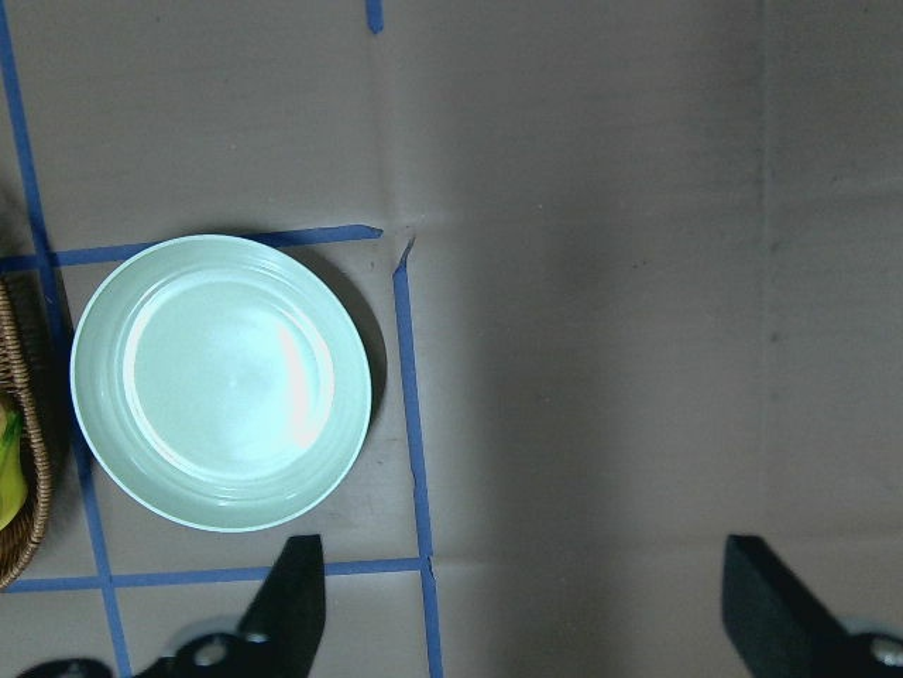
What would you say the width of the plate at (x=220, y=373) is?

0.194 m

